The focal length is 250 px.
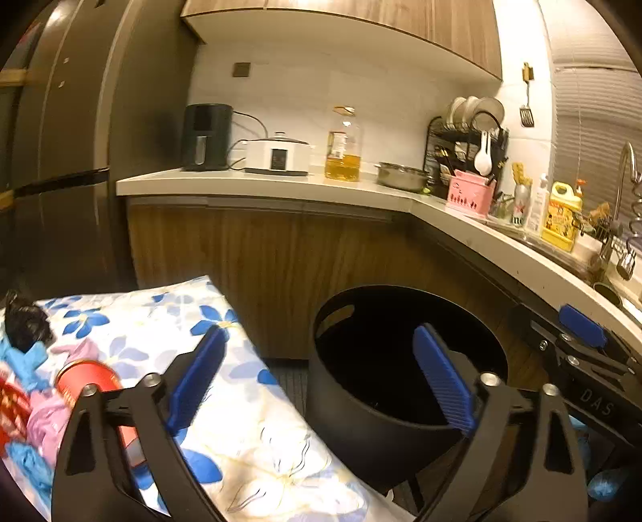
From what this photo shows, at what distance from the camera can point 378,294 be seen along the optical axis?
1.089 feet

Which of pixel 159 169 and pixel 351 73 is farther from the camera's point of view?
pixel 351 73

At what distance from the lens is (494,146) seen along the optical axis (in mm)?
826

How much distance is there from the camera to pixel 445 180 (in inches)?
41.98

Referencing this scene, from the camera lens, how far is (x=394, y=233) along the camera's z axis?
79.2 cm

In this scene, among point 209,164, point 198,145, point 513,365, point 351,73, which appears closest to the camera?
point 513,365

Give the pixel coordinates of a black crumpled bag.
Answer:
[24,321]

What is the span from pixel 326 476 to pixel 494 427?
18.5 centimetres

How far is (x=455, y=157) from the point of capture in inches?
40.05

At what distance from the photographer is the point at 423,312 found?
0.330 metres

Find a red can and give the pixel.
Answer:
[86, 382]

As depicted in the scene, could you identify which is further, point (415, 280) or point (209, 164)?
point (209, 164)

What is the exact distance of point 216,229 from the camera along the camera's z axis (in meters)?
0.715

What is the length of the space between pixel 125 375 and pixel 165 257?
0.633 m

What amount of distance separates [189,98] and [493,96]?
5.204ft

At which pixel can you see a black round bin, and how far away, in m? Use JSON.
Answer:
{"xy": [385, 394], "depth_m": 0.390}

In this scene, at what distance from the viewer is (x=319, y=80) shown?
101.2 centimetres

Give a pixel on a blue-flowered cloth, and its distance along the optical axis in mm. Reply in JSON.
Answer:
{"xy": [241, 422], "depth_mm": 195}

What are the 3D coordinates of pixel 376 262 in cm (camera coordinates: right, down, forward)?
(19.3, -0.4, 82.7)

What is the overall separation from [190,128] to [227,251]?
0.580 meters

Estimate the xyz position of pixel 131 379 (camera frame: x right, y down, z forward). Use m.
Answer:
(-0.208, 0.128, 0.191)
